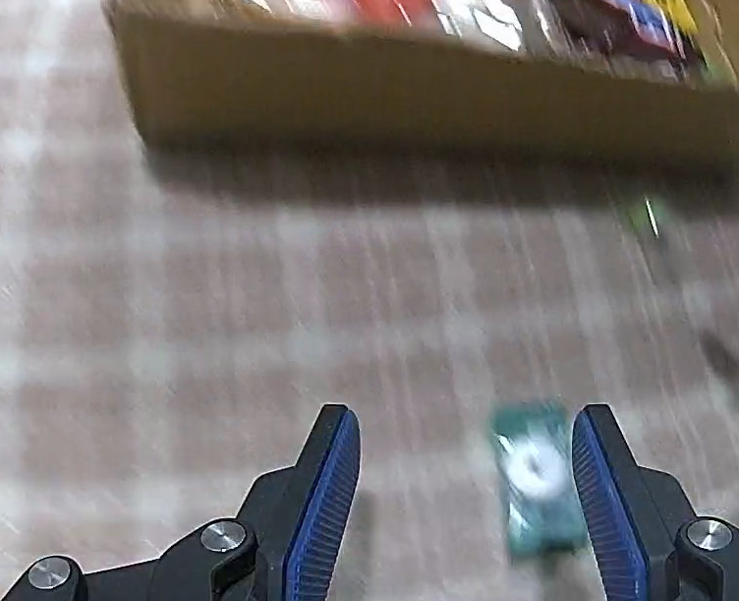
The range from the camera to the small green packet located at column 531, row 486 is 16.9 centimetres.
The range from the camera to the spot at column 374, row 549 is 16.1 centimetres.
The range from the camera to the spot at column 254, row 385 is 17.4 centimetres.
The range from the camera to the spot at column 191, row 349 is 17.5 centimetres.
The range from the camera to the spot at column 523, row 160 is 22.0 centimetres.
